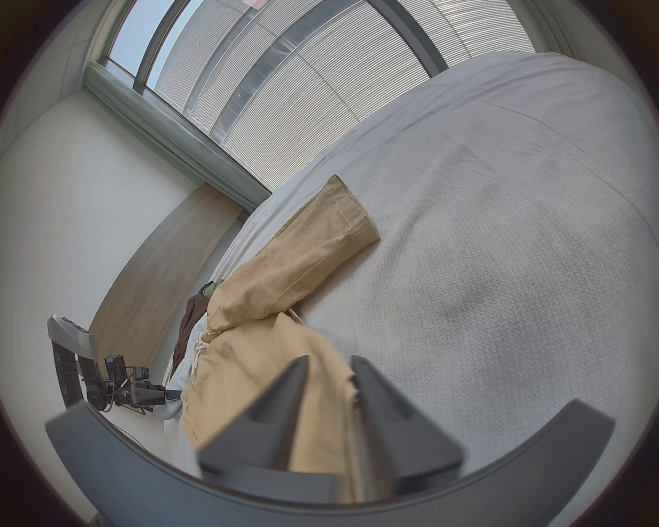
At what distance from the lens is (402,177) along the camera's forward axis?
0.200m

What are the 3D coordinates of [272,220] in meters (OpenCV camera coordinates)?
(-0.194, -0.148, 0.587)

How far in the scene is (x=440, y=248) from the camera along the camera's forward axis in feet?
0.371

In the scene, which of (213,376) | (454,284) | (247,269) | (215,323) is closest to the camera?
(454,284)

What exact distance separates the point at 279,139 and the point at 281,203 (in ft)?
2.921

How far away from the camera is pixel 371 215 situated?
19.7cm

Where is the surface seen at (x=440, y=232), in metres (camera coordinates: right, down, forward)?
(0.085, -0.024, 0.121)

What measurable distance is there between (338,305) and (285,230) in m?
0.268

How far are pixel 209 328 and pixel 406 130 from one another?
56.6 centimetres

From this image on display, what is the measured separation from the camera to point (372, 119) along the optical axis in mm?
553

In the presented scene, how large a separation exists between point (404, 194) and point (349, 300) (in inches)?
5.03

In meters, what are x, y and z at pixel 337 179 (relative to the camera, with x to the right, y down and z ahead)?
(0.017, -0.159, 0.314)

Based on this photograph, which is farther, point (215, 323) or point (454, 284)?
point (215, 323)

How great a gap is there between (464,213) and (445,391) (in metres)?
0.120

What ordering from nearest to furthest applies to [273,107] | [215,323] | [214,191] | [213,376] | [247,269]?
[213,376] < [215,323] < [247,269] < [273,107] < [214,191]

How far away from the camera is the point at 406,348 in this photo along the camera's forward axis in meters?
0.096

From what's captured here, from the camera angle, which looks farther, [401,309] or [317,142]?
[317,142]

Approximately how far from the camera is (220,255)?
1.120m

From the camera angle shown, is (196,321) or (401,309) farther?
(196,321)

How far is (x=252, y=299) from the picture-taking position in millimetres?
217

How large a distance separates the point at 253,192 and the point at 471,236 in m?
1.414

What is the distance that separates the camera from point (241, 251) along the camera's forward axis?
630 mm

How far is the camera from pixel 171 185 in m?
0.986
